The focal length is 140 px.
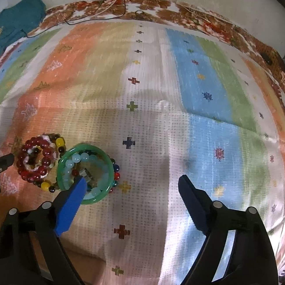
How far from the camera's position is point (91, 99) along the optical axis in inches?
7.60

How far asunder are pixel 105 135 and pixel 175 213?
5.46 inches

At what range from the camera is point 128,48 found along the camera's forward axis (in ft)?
0.847

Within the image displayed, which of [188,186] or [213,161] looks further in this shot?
[213,161]

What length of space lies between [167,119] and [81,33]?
1.241 feet

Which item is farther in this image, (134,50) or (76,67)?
(134,50)

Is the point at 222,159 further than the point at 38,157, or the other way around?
the point at 222,159

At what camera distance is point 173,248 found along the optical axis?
128 mm

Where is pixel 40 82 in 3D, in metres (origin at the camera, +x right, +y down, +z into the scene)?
(-0.211, -0.128, 0.203)

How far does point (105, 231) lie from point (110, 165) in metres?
0.085

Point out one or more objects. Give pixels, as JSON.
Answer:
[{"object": "thin black cable", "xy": [96, 18]}, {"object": "teal knitted cloth", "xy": [18, 24]}, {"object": "green bangle", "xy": [88, 147]}]

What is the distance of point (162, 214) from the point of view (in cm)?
14.7

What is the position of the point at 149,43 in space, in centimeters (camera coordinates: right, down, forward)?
(2.2, -25.6, 27.9)

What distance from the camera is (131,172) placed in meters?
0.164

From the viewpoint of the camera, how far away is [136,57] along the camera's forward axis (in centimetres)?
24.6

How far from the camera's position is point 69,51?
9.48 inches

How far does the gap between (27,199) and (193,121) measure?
27.8 centimetres

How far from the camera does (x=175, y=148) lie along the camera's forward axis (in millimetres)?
180
